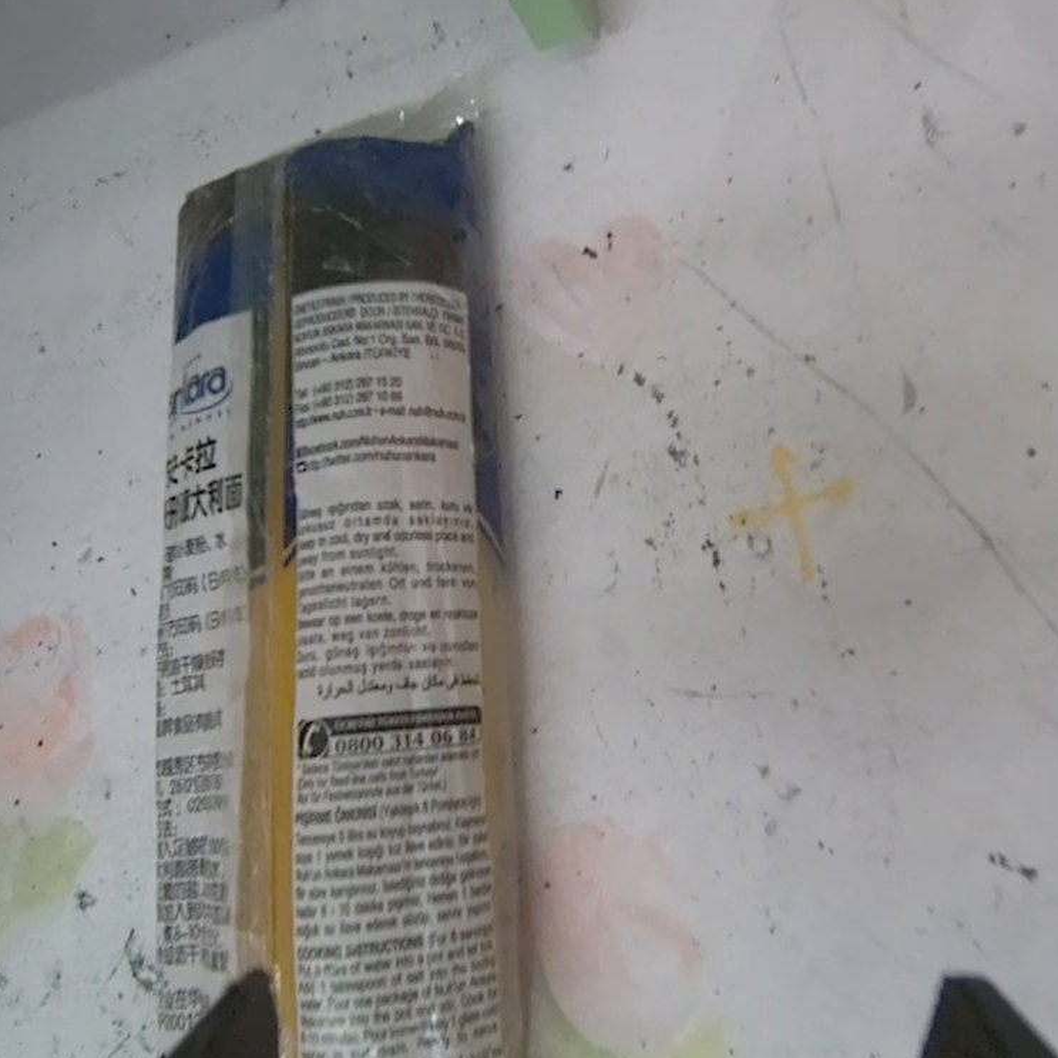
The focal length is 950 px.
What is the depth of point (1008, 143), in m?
0.195
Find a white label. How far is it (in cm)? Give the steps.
Location: (390, 789)
Opposite edges: (294, 790), (485, 784)
Apparent span = sqrt((485 - 294)**2 + (790 - 784)**2) = 191 px
True span ~ 3.5 cm
Distance from the camera = focal length * true span / apparent span = 950 * 3.5 / 191 = 17.4 cm
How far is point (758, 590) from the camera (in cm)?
19.5
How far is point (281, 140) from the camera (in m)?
0.247
